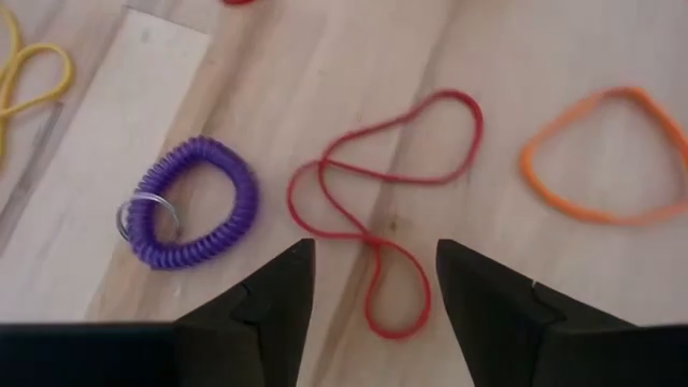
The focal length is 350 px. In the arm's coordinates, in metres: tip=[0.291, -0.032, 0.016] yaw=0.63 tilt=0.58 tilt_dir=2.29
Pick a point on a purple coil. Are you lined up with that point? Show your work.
Purple coil: pixel (166, 256)
Where the gripper would land: (377, 261)
Error right in the picture ≈ -0.079 m
Error up in the picture ≈ 0.002 m
Picture right, in the arm's axes = (cos(yaw), sin(yaw)) = (cos(0.63), sin(0.63)) = (0.808, 0.589)
Picture up, in the arm's axes = (-sin(yaw), cos(yaw)) = (-0.589, 0.808)
Move = error right × picture right + error up × picture up = -0.079 × (0.808, 0.589) + 0.002 × (-0.589, 0.808) = (-0.065, -0.045) m
Target = tip + move = (0.291, -0.032) + (-0.065, -0.045) = (0.226, -0.077) m
Distance to move = √((-0.065)² + (-0.045)²) = 0.079 m
Lined up (within 0.02 m)? 0.079 ≥ 0.02, so no
